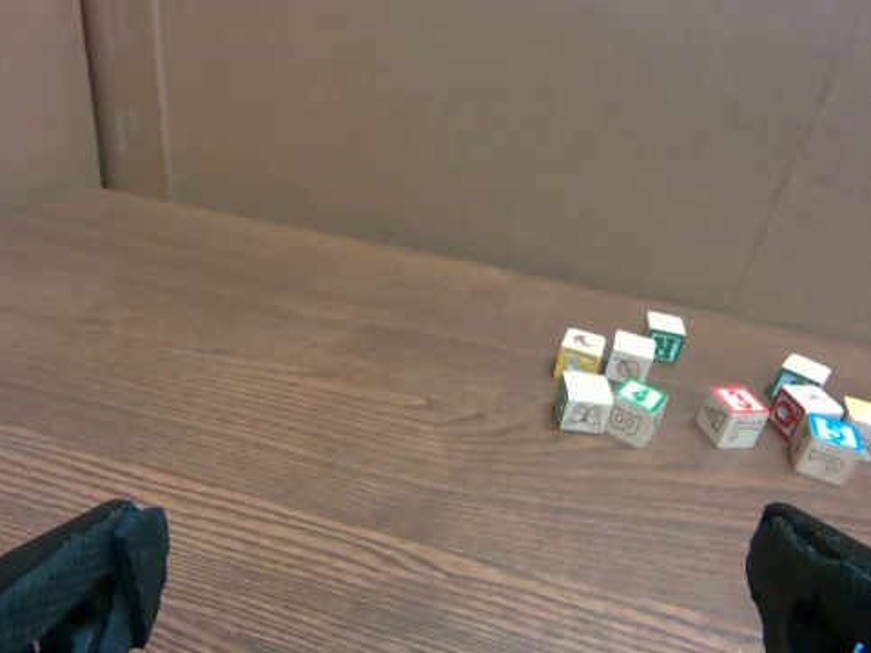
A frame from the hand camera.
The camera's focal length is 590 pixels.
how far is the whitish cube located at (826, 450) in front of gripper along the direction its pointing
Around 0.23 meters forward.

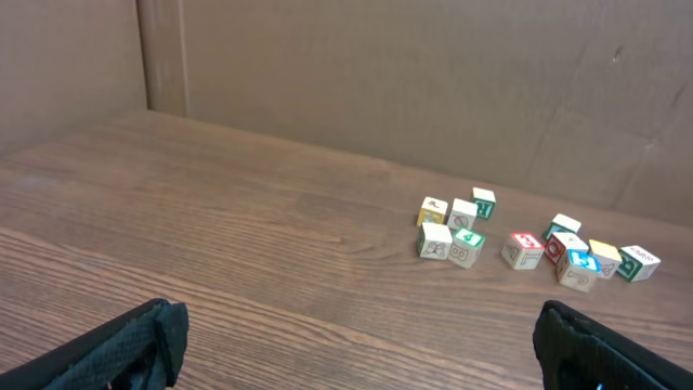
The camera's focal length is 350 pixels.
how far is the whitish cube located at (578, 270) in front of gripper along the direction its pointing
Around 0.23 meters forward.

